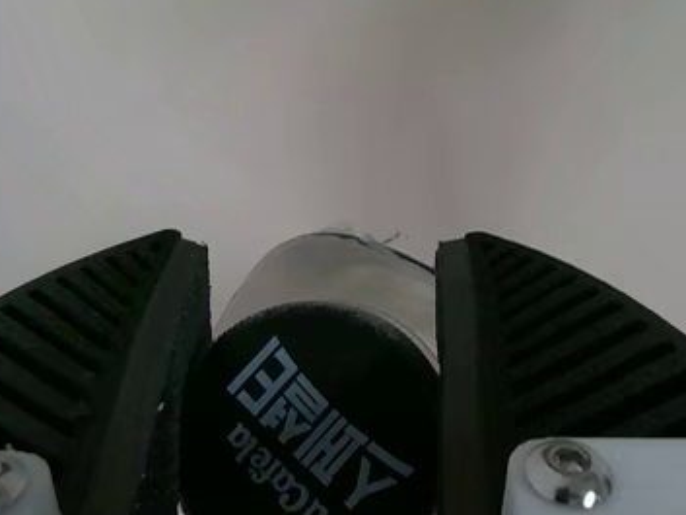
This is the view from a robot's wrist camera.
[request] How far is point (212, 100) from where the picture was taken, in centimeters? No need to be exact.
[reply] 35 centimeters
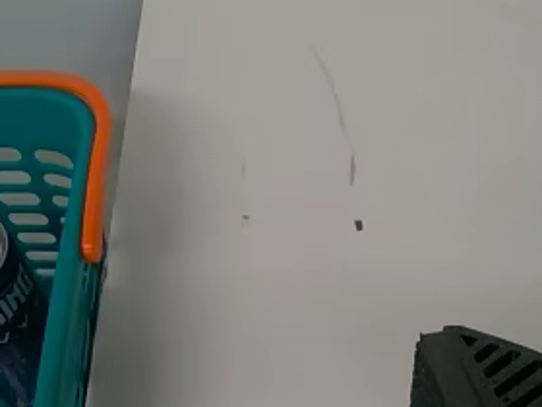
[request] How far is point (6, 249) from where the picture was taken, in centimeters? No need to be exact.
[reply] 37 centimeters
